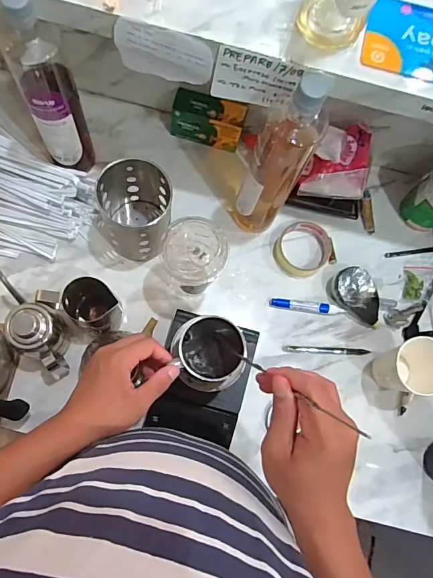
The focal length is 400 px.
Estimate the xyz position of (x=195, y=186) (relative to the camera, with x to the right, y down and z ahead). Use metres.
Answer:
(-0.037, -0.166, 0.697)

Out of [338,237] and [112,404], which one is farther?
[338,237]

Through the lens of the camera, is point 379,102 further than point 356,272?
No

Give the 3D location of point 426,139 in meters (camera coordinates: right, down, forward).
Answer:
(0.318, -0.222, 0.679)

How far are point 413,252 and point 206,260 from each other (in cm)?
38.5

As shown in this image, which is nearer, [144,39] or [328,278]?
[144,39]

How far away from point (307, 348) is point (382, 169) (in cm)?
34.3

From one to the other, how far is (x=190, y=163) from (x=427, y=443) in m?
0.579

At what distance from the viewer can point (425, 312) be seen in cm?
67.2

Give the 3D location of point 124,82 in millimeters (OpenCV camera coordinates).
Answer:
(-153, -333, 697)

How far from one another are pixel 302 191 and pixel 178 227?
0.771ft

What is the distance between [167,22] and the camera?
18.18 inches

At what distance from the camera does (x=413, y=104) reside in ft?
1.589

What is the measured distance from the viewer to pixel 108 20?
0.466 meters

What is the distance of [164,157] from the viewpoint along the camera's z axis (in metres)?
0.697

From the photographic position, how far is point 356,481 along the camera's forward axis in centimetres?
59.2

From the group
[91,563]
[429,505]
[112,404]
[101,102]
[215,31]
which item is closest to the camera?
[91,563]

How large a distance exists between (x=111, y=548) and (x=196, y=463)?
0.135m

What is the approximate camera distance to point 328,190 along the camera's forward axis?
0.661 m

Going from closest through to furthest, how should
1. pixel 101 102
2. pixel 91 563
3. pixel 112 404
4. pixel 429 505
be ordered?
pixel 91 563 → pixel 112 404 → pixel 429 505 → pixel 101 102

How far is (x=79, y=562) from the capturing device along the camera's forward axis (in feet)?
0.678

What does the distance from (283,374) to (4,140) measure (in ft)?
1.963

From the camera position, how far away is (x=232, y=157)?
0.720 m
